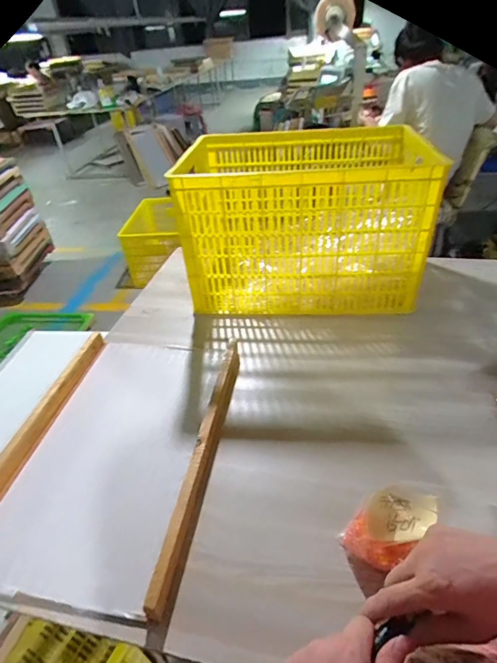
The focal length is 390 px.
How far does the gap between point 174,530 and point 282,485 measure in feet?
0.653

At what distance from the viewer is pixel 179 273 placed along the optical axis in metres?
1.231

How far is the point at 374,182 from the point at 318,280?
10.75 inches

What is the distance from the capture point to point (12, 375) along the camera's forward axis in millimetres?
1192

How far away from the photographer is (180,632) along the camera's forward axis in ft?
1.728

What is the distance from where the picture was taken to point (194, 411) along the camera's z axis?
0.848m

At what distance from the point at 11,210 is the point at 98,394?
1.729 m

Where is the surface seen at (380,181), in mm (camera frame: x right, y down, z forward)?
(289, -328, 850)

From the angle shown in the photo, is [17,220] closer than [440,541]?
No

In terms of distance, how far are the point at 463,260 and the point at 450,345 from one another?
0.421m

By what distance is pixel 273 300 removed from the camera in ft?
3.488

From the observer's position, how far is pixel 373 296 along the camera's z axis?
1.017m

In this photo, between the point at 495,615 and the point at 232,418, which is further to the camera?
the point at 232,418

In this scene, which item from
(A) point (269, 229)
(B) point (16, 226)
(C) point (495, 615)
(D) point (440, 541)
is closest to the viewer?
(C) point (495, 615)

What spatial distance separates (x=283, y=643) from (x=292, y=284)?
0.751 m

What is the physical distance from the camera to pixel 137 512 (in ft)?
2.206

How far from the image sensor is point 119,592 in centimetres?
57.7

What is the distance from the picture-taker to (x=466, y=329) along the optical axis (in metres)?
0.992

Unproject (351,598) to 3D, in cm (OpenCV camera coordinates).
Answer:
(14.6, 37.9, 55.0)

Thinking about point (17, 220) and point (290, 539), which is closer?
point (290, 539)

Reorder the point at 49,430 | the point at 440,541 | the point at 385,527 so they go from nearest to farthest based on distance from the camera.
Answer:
the point at 440,541 → the point at 385,527 → the point at 49,430

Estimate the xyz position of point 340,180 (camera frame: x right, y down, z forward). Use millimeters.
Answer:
(197, -323, 831)

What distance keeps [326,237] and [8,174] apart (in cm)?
198.2
